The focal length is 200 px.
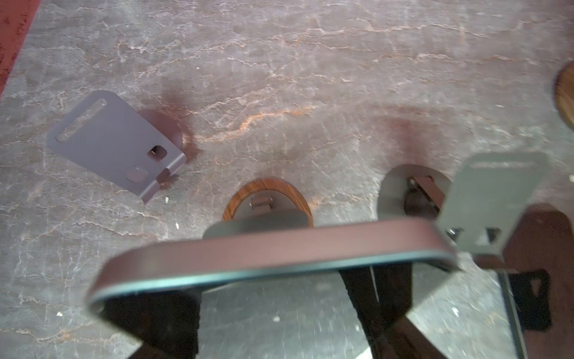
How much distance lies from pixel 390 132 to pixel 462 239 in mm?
117

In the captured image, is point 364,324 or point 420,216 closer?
point 364,324

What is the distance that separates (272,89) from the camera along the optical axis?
0.237m

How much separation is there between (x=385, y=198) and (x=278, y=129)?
0.134 metres

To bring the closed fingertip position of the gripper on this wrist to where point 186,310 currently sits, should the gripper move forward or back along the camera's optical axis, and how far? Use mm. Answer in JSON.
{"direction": "back", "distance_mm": 23}

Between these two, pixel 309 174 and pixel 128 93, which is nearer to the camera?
pixel 309 174

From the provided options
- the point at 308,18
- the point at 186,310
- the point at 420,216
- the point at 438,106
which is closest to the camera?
the point at 186,310

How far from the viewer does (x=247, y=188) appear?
21.1 centimetres

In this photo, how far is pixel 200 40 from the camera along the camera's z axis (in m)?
0.252

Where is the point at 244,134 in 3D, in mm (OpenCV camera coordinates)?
(-45, -46, 228)

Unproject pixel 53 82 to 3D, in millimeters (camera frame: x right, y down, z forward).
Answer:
(-285, -110, 248)

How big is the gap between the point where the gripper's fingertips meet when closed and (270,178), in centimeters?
13.4

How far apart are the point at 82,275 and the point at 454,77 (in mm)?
452

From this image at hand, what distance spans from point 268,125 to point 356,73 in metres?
0.120

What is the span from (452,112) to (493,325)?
200mm

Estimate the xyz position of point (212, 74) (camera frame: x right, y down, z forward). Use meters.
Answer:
(-0.087, -0.116, 0.243)

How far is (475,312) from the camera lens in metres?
0.190

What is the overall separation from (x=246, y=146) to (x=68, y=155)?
0.471 feet

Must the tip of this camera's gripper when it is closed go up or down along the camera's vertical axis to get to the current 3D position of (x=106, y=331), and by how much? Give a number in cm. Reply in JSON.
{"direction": "down", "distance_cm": 8.9}

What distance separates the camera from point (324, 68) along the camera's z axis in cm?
24.0

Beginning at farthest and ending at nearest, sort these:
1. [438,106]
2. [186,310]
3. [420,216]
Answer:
1. [438,106]
2. [420,216]
3. [186,310]

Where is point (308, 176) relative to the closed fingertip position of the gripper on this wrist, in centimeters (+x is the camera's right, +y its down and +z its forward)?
(2.6, -5.2, 12.4)

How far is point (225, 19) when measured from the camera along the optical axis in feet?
0.839

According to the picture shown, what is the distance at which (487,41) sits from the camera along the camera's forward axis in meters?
0.240

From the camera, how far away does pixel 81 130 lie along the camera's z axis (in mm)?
153

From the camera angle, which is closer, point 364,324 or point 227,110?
point 364,324

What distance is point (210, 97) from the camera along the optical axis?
0.780 feet
